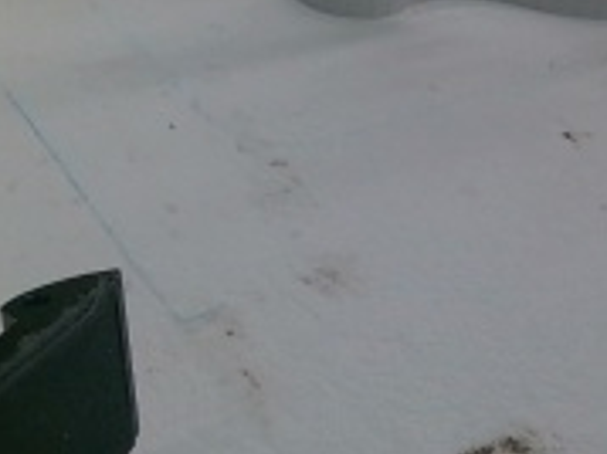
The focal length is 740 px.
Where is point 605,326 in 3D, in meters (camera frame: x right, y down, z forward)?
(0.087, 0.029, 0.203)

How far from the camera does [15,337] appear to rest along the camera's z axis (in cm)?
7.2

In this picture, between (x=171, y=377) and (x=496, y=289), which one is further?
(x=496, y=289)

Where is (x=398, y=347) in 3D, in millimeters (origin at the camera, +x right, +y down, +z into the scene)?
(26, 32, 194)

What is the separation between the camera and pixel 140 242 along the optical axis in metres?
0.22

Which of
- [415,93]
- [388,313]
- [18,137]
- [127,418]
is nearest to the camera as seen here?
[127,418]

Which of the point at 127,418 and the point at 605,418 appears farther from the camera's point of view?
the point at 605,418

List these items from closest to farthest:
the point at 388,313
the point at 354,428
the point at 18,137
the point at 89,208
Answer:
1. the point at 354,428
2. the point at 388,313
3. the point at 89,208
4. the point at 18,137

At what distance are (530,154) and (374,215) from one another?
0.07m

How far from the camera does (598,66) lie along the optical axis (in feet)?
1.08

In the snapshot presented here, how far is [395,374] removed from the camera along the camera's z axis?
186mm

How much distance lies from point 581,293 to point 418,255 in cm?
5.0

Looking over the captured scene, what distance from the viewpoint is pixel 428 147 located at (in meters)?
0.27

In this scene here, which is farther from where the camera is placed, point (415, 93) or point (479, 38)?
point (479, 38)

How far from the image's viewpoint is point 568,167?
0.865 feet

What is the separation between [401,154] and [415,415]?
112mm

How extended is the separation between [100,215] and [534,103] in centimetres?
17.7

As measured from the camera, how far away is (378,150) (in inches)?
10.36

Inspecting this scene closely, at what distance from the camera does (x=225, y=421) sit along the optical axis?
0.17 meters

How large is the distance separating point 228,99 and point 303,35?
0.06 m

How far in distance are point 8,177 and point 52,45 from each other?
3.35 inches

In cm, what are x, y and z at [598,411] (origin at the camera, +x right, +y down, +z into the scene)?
(7.6, 4.7, 18.0)

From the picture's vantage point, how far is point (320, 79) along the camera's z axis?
29.7 centimetres
